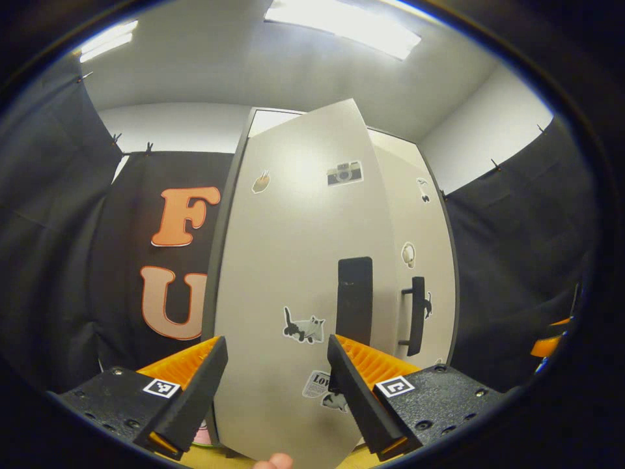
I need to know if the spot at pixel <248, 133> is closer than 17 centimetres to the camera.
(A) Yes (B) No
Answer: (B)
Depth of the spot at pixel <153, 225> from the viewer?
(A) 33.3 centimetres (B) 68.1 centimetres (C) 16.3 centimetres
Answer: (B)
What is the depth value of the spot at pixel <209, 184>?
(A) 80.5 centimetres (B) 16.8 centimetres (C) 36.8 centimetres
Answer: (A)
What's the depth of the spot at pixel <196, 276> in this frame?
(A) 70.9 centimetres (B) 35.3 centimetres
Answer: (A)
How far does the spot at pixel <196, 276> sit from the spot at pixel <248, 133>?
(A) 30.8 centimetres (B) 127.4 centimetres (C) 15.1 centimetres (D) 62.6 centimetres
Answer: (D)
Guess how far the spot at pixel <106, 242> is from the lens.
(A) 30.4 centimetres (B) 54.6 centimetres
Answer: (B)
